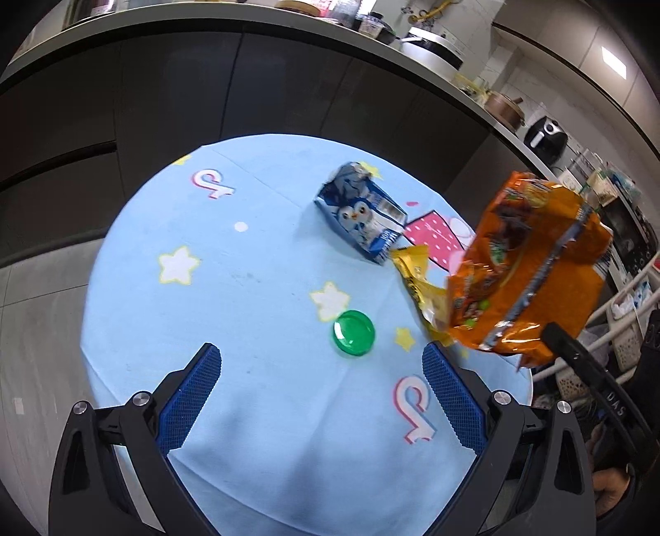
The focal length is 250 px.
The scene depth at the green lid at (354,333) is 0.205 metres.
The blue penguin packet at (361,217) sits 0.240 metres from the camera.
In this image, the depth of the worktop at (256,289) is roughly 0.202 metres.
Between the spot at (260,118) and the spot at (453,83), the one that comes first in depth is the spot at (260,118).
From where the picture was taken, the spot at (147,118) is about 0.466 metres away.
Along the camera's viewing axis, the spot at (371,374) is 0.193 metres out.
The worktop at (256,289) and the blue penguin packet at (361,217) are 0.120 metres apart.
The spot at (371,309) has a depth from the camera of 0.231 metres.
